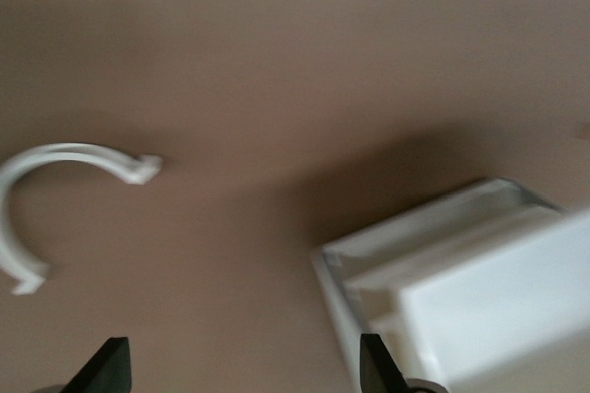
sideways alignment to the white curved plastic strip at (0,244): left: 25.5 cm
gripper advance to level with the white curved plastic strip at (0,244): 21.1 cm
